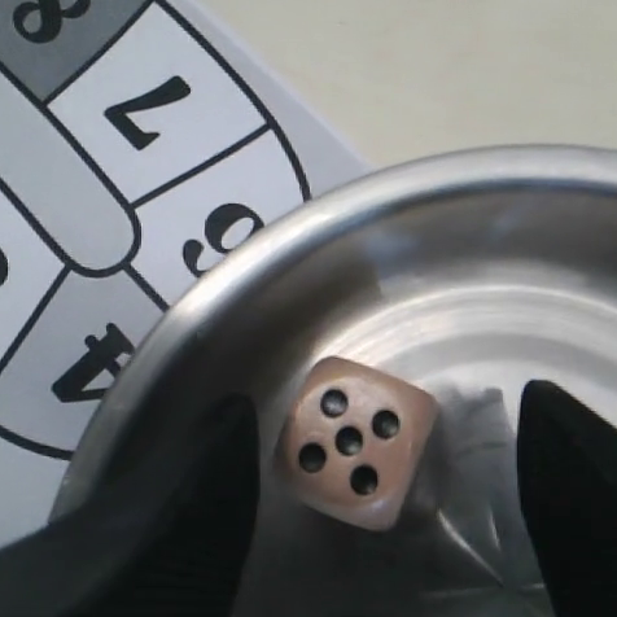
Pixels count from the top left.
To place the die at pixel column 355, row 433 at the round steel bowl at pixel column 612, row 275, the robot would have to move it horizontally to the right in the image.
Vertical direction of the round steel bowl at pixel column 612, row 275 from the die at pixel column 355, row 433 in the frame: up
